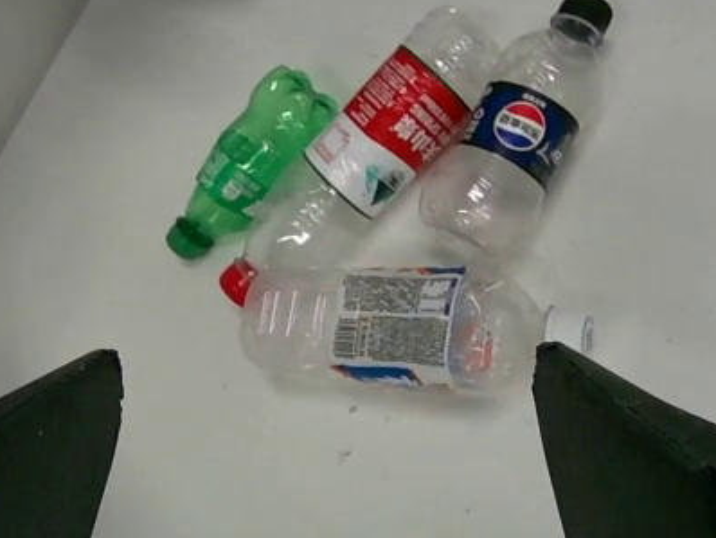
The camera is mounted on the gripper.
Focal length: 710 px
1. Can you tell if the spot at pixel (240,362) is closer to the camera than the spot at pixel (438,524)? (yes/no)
No
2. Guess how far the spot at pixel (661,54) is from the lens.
400 millimetres
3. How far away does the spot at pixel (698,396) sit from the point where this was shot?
338 millimetres
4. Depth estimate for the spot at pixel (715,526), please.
75 millimetres
